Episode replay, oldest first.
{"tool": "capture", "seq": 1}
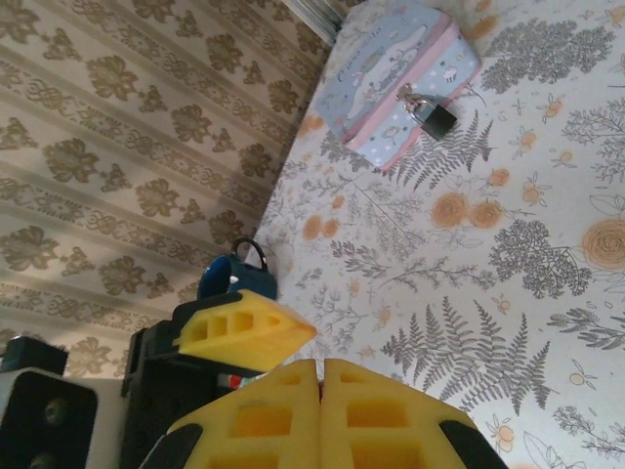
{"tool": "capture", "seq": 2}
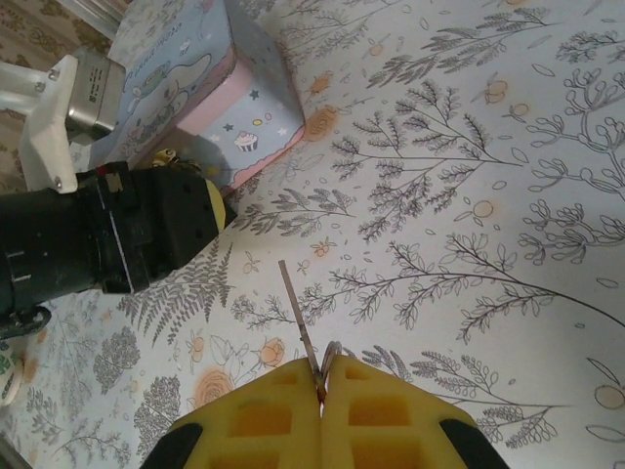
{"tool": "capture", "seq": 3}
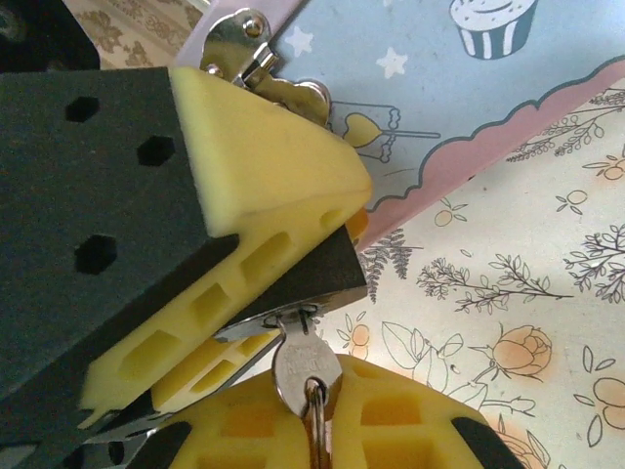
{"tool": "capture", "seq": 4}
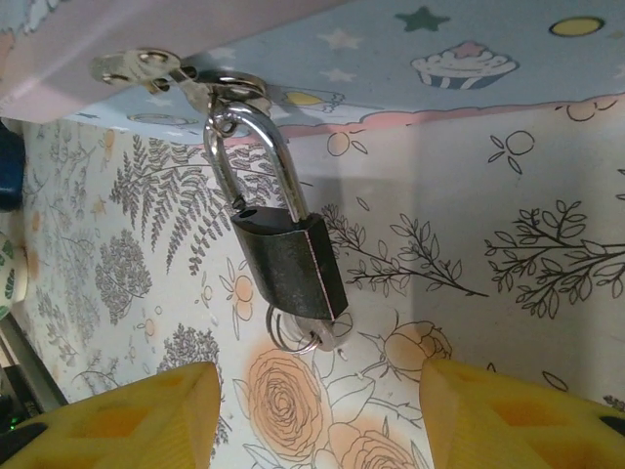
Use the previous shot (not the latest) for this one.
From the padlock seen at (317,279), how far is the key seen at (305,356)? 1.6 centimetres
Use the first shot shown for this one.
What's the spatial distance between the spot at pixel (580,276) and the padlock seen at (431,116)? 22.9 centimetres
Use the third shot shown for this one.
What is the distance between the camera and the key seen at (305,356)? 7.4 centimetres
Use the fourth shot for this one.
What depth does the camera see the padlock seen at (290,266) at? 9.6 centimetres
